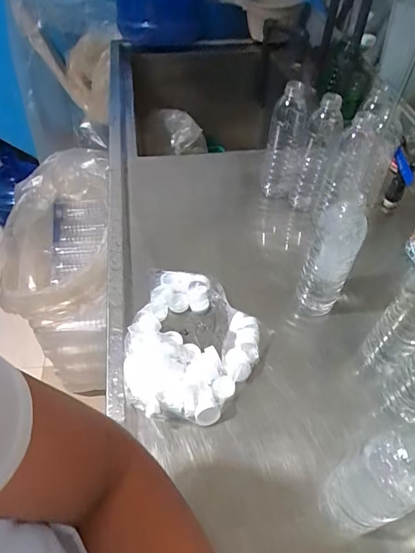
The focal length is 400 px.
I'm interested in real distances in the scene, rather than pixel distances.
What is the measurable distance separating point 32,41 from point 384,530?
183.1cm

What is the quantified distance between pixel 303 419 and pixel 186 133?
0.886 metres

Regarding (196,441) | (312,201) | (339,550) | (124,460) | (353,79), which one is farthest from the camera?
(353,79)

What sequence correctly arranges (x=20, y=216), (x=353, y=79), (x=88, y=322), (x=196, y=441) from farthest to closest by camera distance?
(x=20, y=216), (x=88, y=322), (x=353, y=79), (x=196, y=441)

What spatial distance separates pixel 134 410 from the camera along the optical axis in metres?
0.511

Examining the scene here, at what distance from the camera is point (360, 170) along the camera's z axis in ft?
2.261

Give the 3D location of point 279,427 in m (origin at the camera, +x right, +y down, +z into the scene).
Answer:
(0.091, 0.193, 0.509)

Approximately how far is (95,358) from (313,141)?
2.880 ft

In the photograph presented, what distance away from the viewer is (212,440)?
49.7 centimetres

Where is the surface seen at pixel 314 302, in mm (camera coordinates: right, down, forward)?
(157, 39, 589)

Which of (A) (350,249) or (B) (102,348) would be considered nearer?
(A) (350,249)

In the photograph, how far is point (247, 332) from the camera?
0.562 metres

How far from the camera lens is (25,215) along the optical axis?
130.0 centimetres

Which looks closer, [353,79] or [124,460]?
[124,460]

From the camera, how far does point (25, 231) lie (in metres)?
1.302

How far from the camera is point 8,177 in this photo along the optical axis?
4.899ft

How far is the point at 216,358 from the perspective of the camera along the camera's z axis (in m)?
0.536

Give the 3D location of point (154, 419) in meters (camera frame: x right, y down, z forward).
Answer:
(-0.068, 0.182, 0.510)

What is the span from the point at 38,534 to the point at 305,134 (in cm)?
66.5

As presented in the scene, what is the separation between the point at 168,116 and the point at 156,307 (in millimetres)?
808

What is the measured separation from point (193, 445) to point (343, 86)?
0.854 meters

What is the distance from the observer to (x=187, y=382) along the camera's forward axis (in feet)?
1.662

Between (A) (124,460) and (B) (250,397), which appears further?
(B) (250,397)
